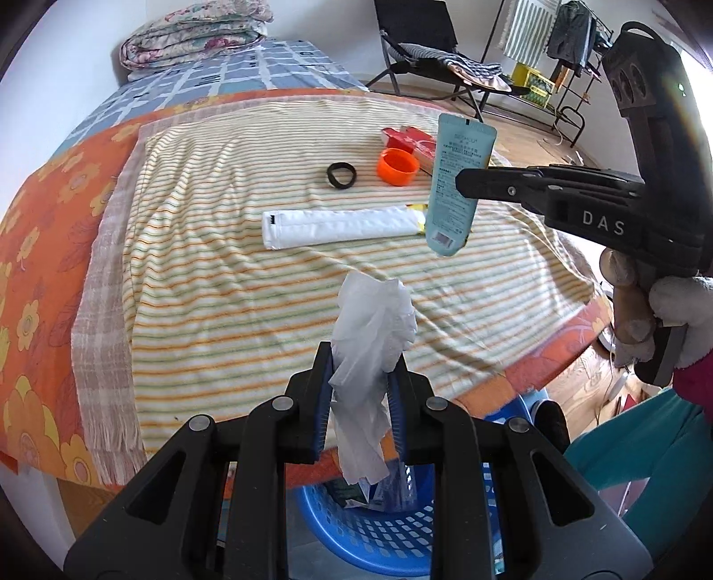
depth of pixel x=319, y=441	69 mm.
farther item, pixel x=296, y=252 vs pixel x=541, y=222	Pixel x=541, y=222.
depth at pixel x=246, y=310	190 mm.
pixel x=567, y=137 z-depth	1925 mm.
pixel x=247, y=234 minus pixel x=477, y=468 depth	177 mm.
3D dist pixel x=477, y=468 to pixel x=247, y=234	233 mm.
